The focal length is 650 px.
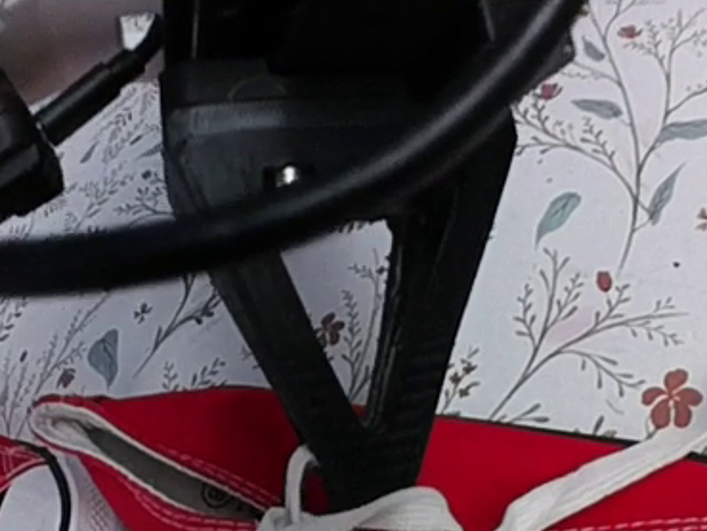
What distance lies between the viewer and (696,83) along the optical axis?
240mm

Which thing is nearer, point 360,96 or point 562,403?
point 360,96

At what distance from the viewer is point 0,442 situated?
8.53 inches

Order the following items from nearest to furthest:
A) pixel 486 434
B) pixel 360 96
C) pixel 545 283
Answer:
1. pixel 360 96
2. pixel 486 434
3. pixel 545 283

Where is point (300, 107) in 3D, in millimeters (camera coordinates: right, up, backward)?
(-9, 27, -110)

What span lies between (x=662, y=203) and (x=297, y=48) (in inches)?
6.35

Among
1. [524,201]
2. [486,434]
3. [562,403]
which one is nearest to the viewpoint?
[486,434]

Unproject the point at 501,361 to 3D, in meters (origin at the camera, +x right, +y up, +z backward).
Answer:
(0.047, -0.030, -0.200)

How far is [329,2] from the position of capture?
90mm

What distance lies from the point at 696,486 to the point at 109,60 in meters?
0.155

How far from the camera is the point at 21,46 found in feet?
0.359

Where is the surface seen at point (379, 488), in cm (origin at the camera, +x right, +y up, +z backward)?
(0.5, -4.3, -12.1)

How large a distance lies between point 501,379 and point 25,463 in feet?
0.533

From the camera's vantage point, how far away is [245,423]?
17.2cm

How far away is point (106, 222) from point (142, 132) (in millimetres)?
82

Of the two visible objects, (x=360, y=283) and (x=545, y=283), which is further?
(x=360, y=283)

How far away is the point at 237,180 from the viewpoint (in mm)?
106

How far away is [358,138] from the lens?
0.368ft

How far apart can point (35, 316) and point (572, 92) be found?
293 mm

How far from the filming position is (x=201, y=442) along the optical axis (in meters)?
0.168

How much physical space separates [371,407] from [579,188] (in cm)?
14.2

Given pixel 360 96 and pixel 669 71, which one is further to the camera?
pixel 669 71

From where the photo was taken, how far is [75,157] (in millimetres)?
434
